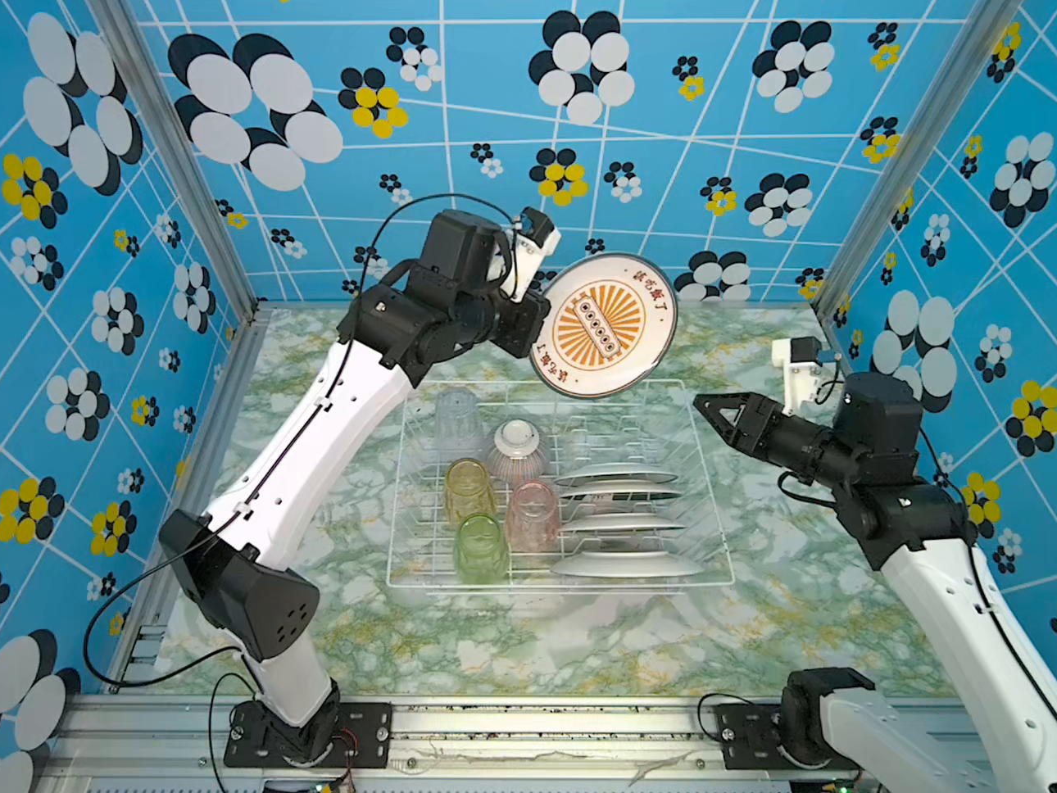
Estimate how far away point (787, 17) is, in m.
0.852
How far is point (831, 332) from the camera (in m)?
1.240
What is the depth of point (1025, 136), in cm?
78.9
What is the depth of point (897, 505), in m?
0.526
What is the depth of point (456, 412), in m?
0.923
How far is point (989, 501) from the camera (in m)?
0.855
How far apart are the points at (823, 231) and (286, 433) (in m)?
1.052
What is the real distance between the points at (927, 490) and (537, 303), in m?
0.393
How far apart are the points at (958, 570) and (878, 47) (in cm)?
75.7
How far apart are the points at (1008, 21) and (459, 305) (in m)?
0.856
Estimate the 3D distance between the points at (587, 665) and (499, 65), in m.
0.867
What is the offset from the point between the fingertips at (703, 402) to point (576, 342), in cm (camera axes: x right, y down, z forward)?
-15.3, -7.4, 2.4
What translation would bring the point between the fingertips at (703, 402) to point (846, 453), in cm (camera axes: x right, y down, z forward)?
9.4, 4.0, -14.2
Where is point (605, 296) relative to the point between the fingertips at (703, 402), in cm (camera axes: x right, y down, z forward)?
-12.0, -13.0, 0.2
